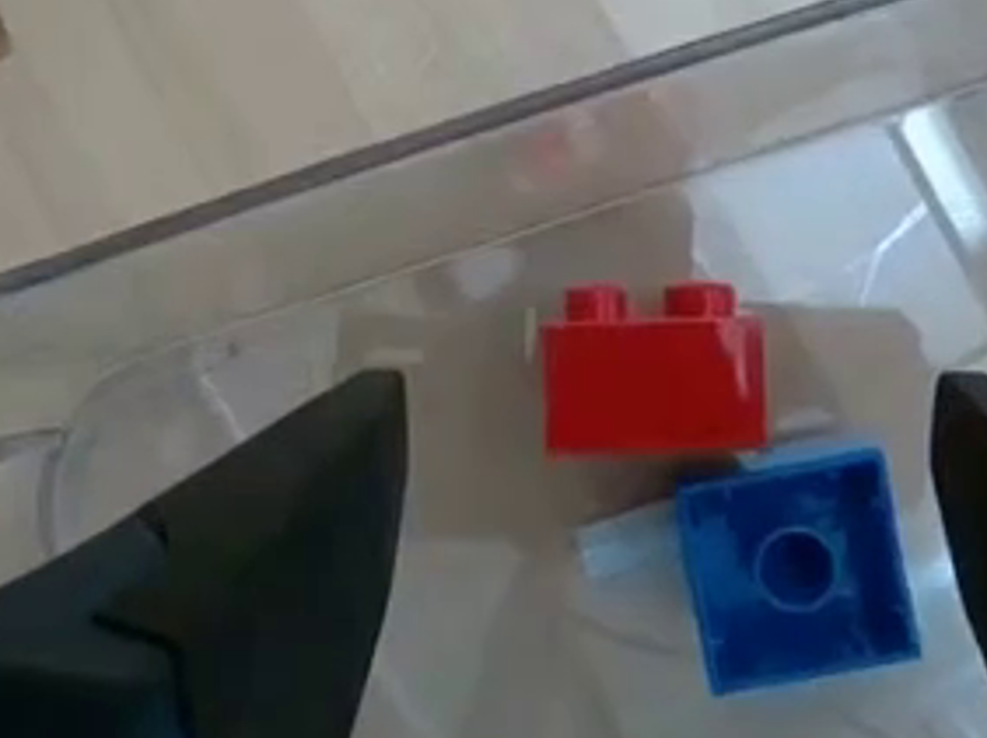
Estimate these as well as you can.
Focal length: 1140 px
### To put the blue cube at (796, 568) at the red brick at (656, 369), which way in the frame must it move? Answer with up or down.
up

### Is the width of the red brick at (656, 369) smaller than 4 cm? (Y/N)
Y

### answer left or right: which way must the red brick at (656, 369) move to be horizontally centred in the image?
left

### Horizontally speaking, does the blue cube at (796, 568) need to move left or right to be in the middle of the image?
left

